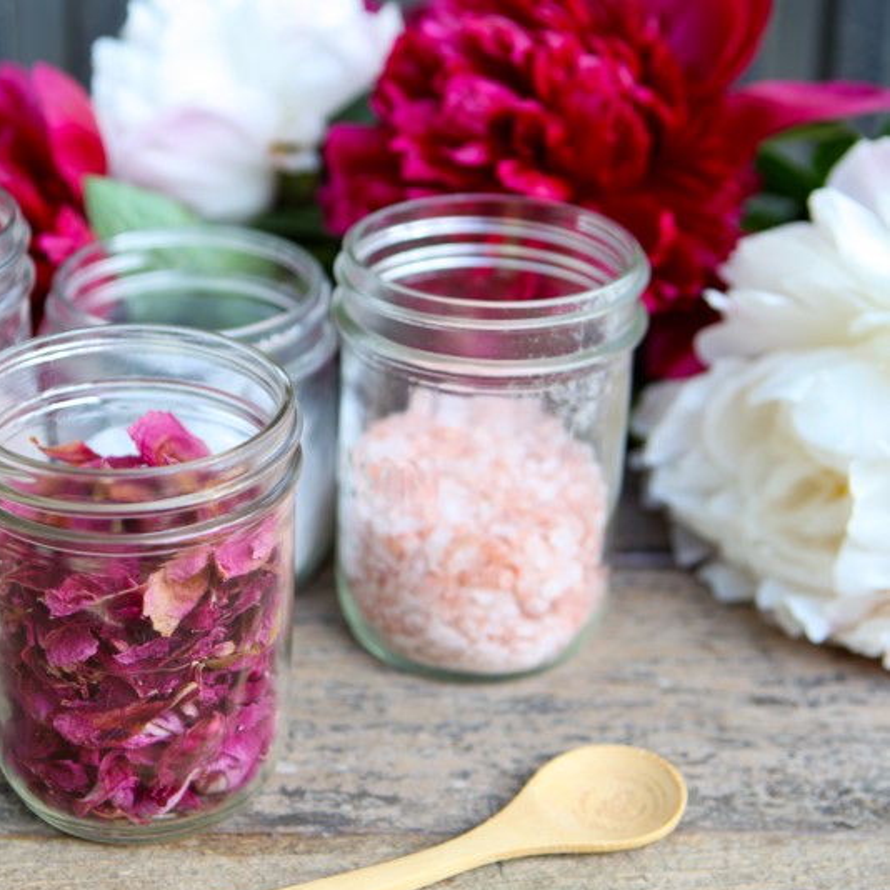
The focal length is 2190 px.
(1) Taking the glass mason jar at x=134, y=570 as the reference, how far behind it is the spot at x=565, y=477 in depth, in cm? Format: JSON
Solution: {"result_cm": 7.3}
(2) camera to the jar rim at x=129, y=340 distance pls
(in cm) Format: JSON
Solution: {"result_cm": 45.9}
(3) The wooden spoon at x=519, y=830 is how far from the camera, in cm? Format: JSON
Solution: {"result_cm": 45.8}
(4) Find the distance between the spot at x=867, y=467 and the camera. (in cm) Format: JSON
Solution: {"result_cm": 49.1}
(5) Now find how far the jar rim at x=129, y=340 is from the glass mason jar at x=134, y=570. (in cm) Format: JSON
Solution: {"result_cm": 5.9}
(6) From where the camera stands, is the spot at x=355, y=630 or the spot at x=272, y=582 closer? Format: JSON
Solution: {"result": "spot at x=272, y=582"}
